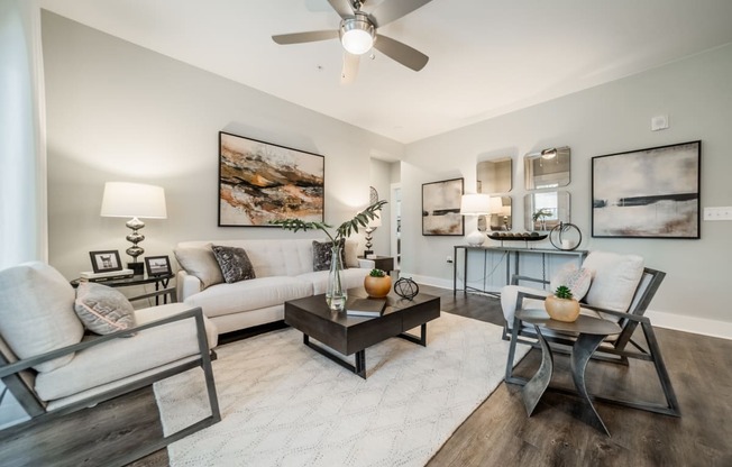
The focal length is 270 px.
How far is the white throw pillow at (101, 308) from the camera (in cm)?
131.9
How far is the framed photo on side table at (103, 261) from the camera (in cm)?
238.9
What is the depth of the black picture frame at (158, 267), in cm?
259.8
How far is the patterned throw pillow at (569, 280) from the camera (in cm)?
208.2
